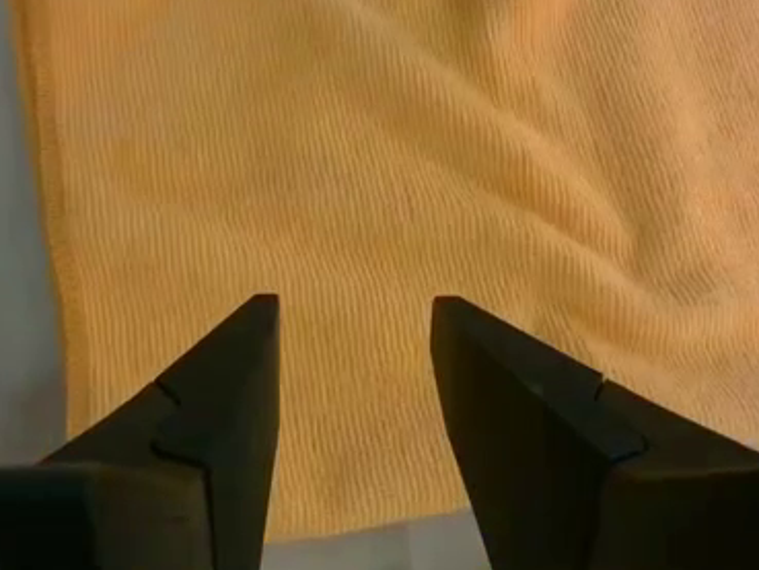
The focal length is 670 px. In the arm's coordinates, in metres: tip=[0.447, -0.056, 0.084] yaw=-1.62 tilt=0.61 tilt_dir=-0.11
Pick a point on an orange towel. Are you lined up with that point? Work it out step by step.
Orange towel: pixel (391, 99)
Spot straight below the gripper: (331, 352)
Gap right in the image ≈ 0.019 m
Gap up in the image ≈ 0.080 m
Image right, in the arm's axes = (cos(yaw), sin(yaw)) = (cos(-1.62), sin(-1.62)) = (-0.049, -0.999)
Image up, in the arm's axes = (-sin(yaw), cos(yaw)) = (0.999, -0.049)
Move = gap right · image right + gap up · image up = 0.019 · (-0.049, -0.999) + 0.080 · (0.999, -0.049) = (0.079, -0.023) m
Target = tip + move = (0.447, -0.056) + (0.079, -0.023) = (0.526, -0.079) m
Length of the move = √(0.079² + (-0.023)²) = 0.082 m
Lined up (within 0.02 m)? 0.082 ≥ 0.02, so no
